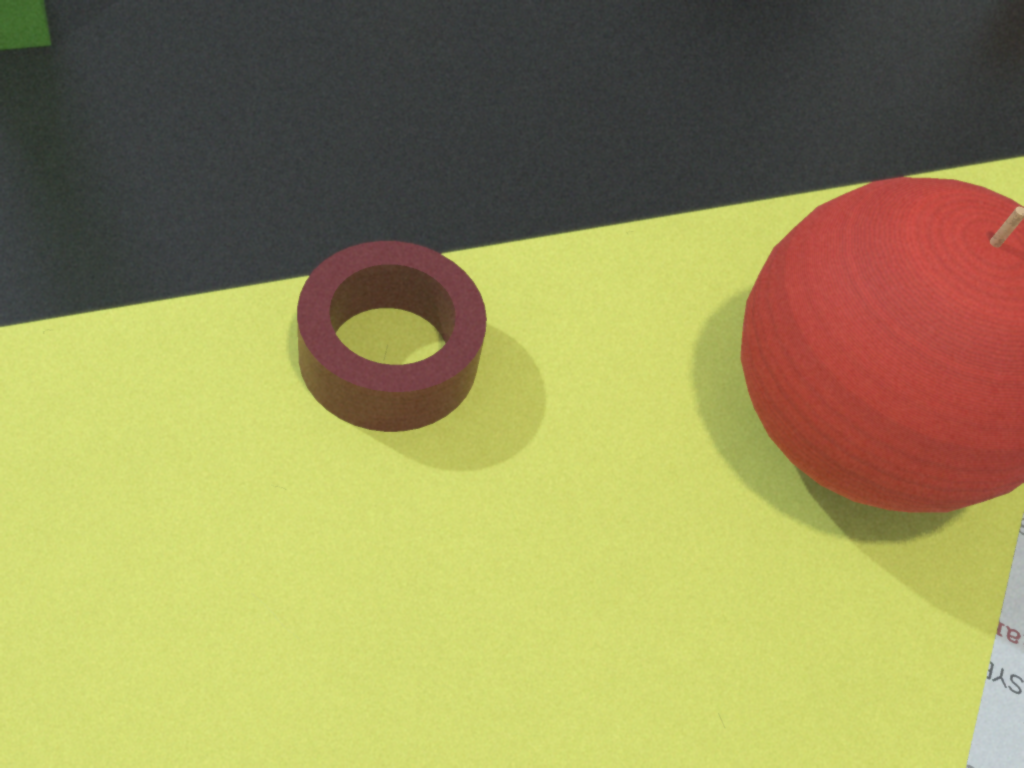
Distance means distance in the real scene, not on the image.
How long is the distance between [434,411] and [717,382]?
8.3cm

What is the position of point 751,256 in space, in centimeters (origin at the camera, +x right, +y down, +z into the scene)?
(7.4, -4.0, 31.6)

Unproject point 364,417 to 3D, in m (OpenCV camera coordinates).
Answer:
(-0.037, 0.008, 0.257)

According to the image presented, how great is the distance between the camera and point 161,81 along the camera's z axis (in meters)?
1.51

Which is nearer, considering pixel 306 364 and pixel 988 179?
pixel 306 364

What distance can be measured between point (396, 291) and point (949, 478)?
0.15 m

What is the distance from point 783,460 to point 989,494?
0.06m

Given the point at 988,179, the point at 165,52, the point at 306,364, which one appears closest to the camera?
the point at 306,364

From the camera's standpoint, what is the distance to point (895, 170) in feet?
5.42

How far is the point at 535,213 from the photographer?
1477 millimetres

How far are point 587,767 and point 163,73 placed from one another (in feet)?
4.94

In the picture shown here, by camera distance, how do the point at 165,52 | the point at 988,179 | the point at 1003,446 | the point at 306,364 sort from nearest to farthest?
the point at 1003,446 → the point at 306,364 → the point at 988,179 → the point at 165,52

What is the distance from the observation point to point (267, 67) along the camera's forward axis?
5.117 ft

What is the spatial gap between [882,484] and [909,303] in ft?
0.14

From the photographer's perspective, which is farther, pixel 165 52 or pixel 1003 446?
pixel 165 52

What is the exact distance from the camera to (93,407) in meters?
0.25

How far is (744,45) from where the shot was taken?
5.818 ft

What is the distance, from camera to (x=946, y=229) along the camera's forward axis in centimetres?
22.4

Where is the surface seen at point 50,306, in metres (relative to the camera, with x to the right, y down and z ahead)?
(-0.573, -0.096, 1.264)

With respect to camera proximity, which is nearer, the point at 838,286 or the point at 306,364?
the point at 838,286

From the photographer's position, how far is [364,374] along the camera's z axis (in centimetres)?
24.8

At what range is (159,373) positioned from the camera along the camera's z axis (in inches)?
10.28

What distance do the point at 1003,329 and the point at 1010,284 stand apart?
0.035 ft
